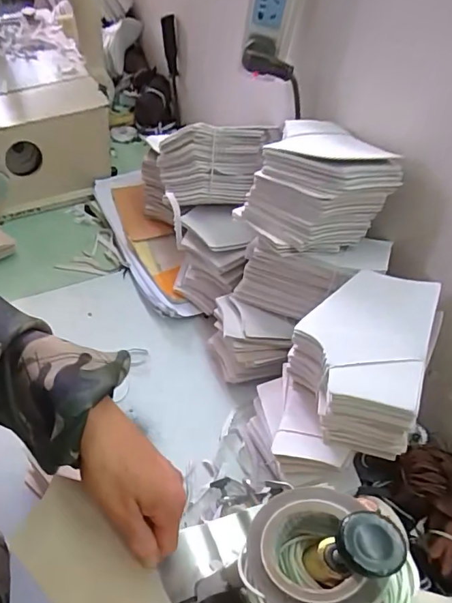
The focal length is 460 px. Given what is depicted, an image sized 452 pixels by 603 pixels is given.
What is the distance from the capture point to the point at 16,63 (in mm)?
808

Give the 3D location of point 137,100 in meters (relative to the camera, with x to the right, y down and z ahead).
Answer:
(-0.188, -0.361, 0.984)

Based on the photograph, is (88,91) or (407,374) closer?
(407,374)

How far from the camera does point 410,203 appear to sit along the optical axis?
1.835 feet

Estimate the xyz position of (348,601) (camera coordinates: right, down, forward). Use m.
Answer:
(0.046, 0.113, 0.163)

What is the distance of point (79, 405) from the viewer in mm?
268

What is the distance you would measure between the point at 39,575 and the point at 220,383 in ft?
1.223

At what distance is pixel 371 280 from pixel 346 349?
8.5 cm

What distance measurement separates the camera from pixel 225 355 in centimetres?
62.8

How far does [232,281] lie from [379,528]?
502mm

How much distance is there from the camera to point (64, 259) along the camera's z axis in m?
0.737

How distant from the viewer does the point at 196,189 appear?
660 millimetres

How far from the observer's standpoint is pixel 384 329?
462 millimetres

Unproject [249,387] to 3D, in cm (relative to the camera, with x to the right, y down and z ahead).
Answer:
(2.6, 12.2, 62.1)

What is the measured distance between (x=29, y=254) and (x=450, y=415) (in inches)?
24.66

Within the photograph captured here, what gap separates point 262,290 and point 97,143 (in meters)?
0.390

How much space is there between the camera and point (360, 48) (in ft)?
2.066

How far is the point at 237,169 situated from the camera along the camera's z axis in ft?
2.173

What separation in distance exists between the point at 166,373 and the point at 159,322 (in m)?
0.082
